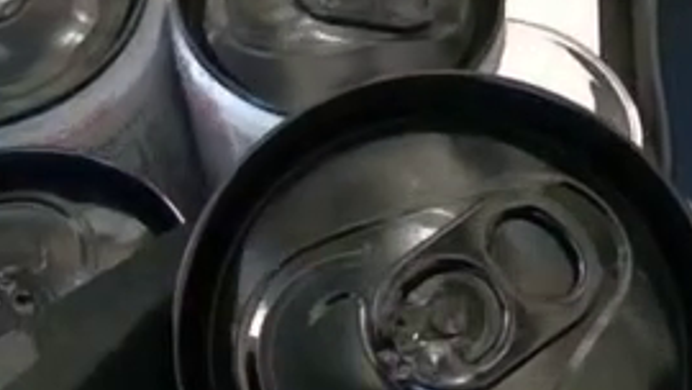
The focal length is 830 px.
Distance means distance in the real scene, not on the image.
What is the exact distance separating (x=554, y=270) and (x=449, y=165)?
15 millimetres

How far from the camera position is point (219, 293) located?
8.5cm

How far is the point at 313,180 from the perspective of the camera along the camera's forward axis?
0.086 metres

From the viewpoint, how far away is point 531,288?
8.0 cm

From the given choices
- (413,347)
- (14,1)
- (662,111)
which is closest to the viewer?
(413,347)

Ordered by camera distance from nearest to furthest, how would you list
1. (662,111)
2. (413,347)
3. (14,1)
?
(413,347) → (14,1) → (662,111)

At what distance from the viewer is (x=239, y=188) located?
84mm

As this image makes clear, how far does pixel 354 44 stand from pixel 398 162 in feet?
0.115

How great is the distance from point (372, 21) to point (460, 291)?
0.170 ft

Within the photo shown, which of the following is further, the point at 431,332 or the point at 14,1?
the point at 14,1

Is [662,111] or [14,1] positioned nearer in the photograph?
[14,1]

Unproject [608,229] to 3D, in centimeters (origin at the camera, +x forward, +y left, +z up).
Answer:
(8.2, -2.6, -0.3)

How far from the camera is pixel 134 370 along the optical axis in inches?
3.00

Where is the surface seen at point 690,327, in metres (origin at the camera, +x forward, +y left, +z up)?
(0.083, -0.034, -0.013)

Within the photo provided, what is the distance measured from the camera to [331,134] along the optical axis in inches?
3.42

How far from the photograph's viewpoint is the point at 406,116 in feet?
0.286

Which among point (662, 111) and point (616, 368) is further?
point (662, 111)

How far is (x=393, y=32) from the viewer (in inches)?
4.62

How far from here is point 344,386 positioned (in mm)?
79

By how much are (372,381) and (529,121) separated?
0.031 meters

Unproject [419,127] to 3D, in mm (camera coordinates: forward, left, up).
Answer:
(87, -8, 7)
